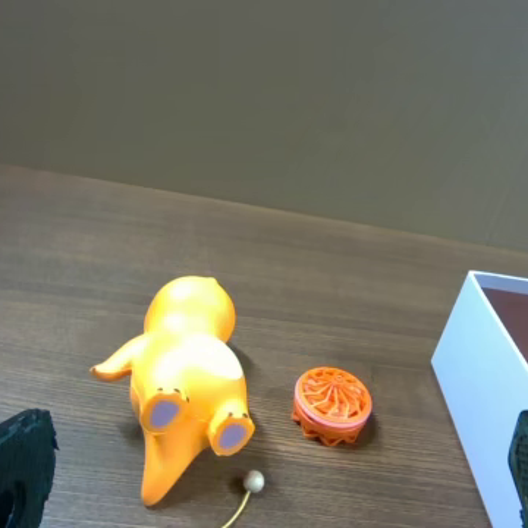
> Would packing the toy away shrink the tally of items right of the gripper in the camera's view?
no
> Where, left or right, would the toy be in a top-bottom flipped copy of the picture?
left
